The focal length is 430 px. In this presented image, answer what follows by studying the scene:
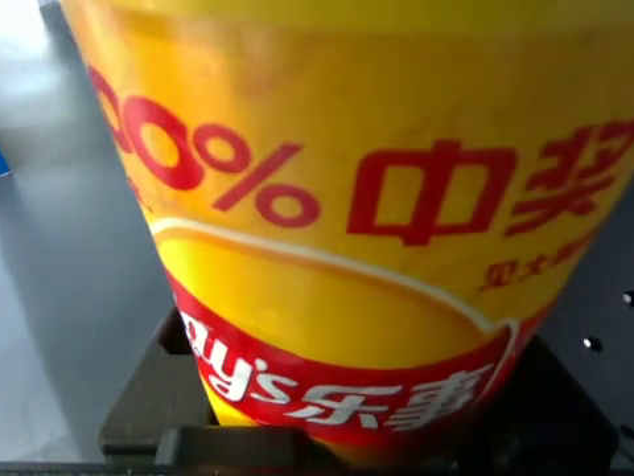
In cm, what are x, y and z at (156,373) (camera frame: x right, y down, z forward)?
(-3.2, 2.7, 8.4)

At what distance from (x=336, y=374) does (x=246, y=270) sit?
0.02 meters

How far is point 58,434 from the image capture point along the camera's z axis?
208 mm

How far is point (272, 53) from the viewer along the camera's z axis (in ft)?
0.11

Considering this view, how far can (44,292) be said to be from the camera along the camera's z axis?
0.28 m

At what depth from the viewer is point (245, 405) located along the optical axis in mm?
68

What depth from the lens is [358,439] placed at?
7.0cm

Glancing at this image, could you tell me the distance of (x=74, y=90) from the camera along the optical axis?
0.51 m

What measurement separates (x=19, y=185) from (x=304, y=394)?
1.314 ft

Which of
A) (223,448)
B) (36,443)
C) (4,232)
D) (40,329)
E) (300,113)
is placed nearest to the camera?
(300,113)

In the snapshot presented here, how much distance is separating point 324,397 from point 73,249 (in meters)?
0.30

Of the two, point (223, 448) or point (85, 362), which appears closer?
point (223, 448)

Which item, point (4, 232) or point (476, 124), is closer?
point (476, 124)

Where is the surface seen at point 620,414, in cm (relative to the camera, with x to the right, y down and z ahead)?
(10.0, 5.8, 14.5)

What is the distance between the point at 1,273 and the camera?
285 mm

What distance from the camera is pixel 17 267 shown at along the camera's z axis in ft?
0.95

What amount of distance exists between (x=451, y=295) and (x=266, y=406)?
3.4 centimetres
